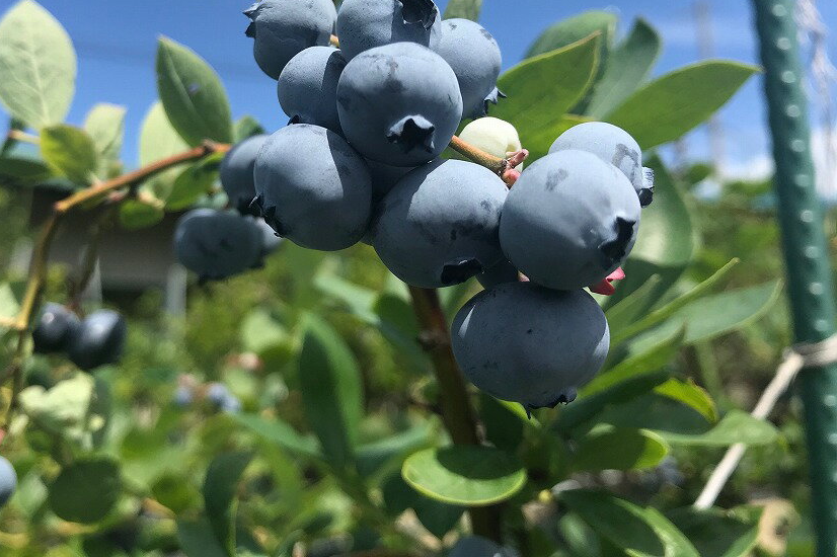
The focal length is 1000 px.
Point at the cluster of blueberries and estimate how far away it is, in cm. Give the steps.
Position in the image: (428, 193)
Opposite edges: (245, 11), (606, 323)
Apparent size = √((606 − 245)² + (323 − 11)²) = 477 px
Real size ≈ 5.0 cm
Depth = focal length × real size ÷ apparent size = 1000 × 5.0 ÷ 477 = 10.5 cm
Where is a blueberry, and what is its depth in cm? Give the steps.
Position in the image: (531, 341)
Opposite edges: (452, 339), (608, 345)
Apparent size = √((608 − 452)² + (345 − 339)²) = 156 px
Real size ≈ 1.6 cm
Depth = focal length × real size ÷ apparent size = 1000 × 1.6 ÷ 156 = 10.3 cm
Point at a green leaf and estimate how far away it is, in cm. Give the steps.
Position in the image: (712, 316)
Opposite edges: (627, 346), (781, 290)
Apparent size = √((781 − 627)² + (346 − 290)²) = 164 px
Real size ≈ 2.6 cm
Depth = focal length × real size ÷ apparent size = 1000 × 2.6 ÷ 164 = 15.9 cm
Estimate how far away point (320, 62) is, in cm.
11.3
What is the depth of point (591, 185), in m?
0.100
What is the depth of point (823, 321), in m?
0.154
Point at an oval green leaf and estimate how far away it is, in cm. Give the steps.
Position in the image: (680, 100)
Opposite edges: (621, 127), (753, 66)
Apparent size = √((753 − 621)² + (127 − 66)²) = 145 px
Real size ≈ 2.0 cm
Depth = focal length × real size ÷ apparent size = 1000 × 2.0 ÷ 145 = 13.8 cm
